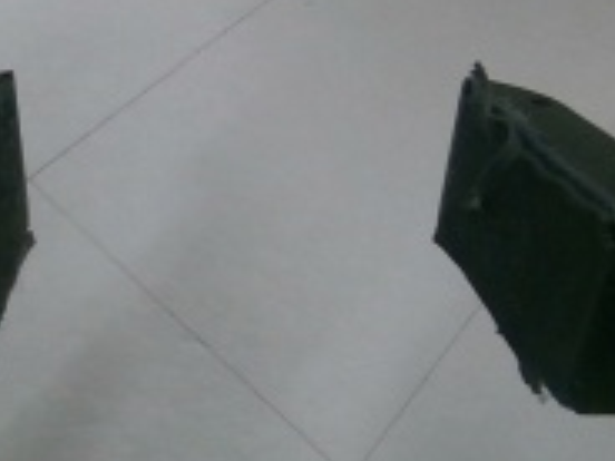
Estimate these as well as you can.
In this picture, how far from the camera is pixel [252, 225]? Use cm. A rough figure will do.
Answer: Roughly 17 centimeters
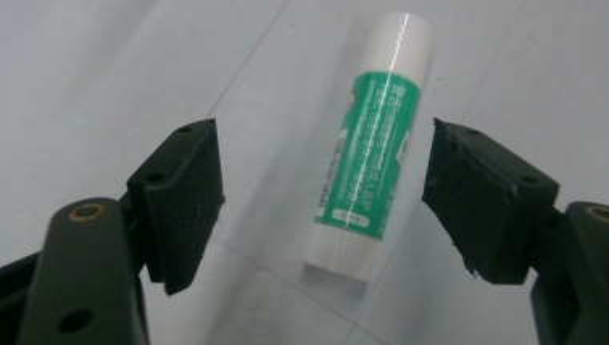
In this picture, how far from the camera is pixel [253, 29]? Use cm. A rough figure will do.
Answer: Roughly 15 centimeters
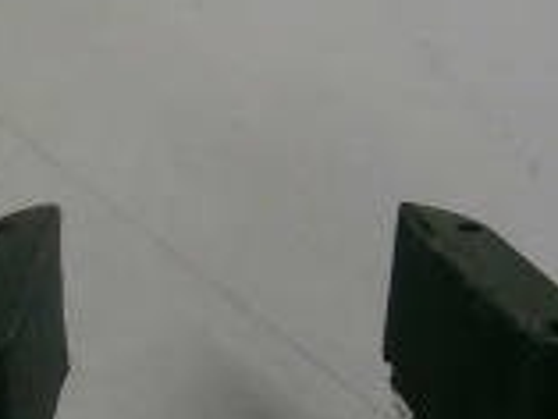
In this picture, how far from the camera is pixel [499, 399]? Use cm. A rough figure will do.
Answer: Roughly 8 centimeters
